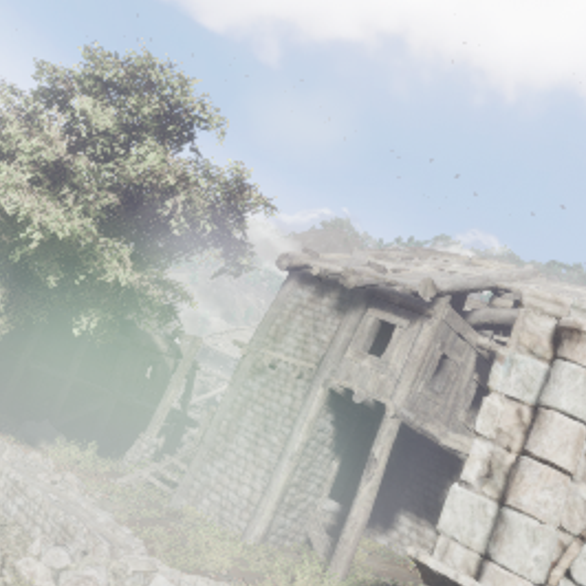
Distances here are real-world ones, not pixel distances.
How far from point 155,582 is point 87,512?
3.69 m

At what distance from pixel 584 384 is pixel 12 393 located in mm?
23724

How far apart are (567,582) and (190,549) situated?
9.67 m

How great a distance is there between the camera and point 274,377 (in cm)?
2030

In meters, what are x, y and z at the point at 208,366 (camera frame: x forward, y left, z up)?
(75.11, 9.00, -7.15)

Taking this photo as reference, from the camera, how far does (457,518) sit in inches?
374

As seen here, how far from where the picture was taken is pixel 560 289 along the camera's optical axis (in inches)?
815

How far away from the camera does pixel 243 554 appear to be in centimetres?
1688

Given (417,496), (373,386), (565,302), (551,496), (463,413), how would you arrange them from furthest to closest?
1. (417,496)
2. (463,413)
3. (373,386)
4. (565,302)
5. (551,496)

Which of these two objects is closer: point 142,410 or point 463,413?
point 463,413

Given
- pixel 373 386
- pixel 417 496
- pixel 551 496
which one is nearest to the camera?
pixel 551 496

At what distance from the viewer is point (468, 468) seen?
9.69 meters

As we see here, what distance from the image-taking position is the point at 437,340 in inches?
741

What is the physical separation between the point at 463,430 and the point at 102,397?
54.9ft

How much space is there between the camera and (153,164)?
1955cm

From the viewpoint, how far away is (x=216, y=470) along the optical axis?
19.9 metres

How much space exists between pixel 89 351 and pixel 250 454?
15819 millimetres

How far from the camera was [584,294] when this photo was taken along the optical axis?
2033 cm

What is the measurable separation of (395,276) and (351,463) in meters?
8.53

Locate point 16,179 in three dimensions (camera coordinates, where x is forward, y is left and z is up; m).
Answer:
(17.64, 7.15, 2.97)

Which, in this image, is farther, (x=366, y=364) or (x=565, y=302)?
(x=366, y=364)

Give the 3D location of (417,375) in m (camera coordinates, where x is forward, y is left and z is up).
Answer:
(18.35, -3.06, -1.92)

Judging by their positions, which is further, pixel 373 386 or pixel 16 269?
pixel 16 269
